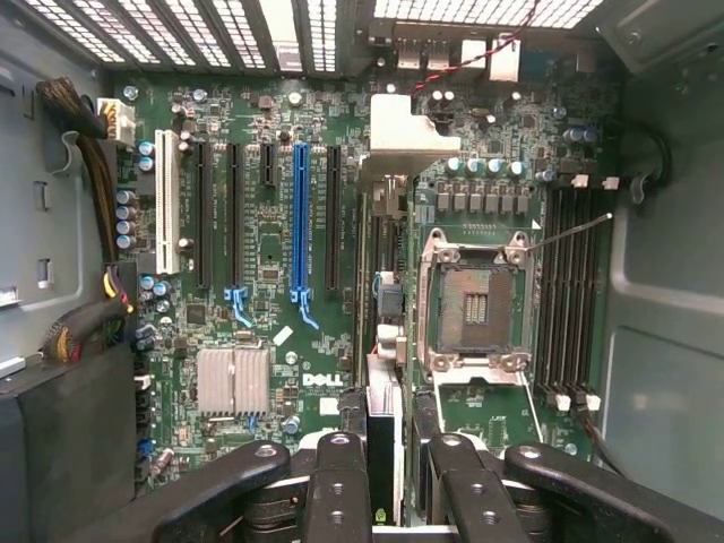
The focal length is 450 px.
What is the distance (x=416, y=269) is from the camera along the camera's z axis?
0.291 metres

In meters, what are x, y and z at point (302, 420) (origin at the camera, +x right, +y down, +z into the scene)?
(-0.039, 0.095, 0.296)

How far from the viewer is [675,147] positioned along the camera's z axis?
24.9 centimetres

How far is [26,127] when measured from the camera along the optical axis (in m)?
0.207

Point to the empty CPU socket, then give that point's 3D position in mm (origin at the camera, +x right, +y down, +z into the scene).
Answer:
[475, 299], at (76, 15, 294)

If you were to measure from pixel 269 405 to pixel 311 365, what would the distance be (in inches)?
1.51

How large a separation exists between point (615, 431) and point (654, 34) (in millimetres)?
235

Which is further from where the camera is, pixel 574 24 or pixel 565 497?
pixel 574 24

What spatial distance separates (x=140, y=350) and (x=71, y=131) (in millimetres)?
134

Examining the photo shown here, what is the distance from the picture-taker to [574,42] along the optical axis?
0.258 m

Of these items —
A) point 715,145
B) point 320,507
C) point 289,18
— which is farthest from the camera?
point 715,145

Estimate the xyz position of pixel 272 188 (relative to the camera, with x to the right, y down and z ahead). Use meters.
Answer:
(-0.056, -0.056, 0.282)

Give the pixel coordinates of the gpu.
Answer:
(385, 341)

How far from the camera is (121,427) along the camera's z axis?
0.819 ft

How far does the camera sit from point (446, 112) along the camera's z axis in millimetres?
282

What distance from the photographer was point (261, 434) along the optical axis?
296 millimetres

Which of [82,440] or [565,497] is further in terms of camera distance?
[82,440]

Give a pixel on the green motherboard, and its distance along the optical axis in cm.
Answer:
(273,284), 28.7 cm

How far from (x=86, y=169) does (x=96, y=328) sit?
9.7cm

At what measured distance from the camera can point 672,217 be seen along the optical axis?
25.3 cm
